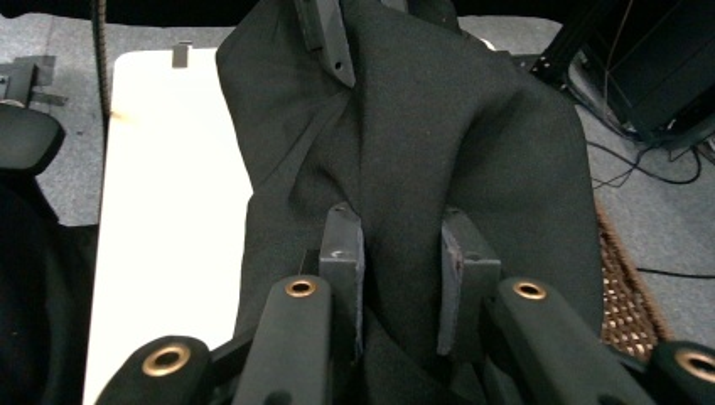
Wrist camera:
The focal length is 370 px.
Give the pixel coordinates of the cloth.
<439, 127>
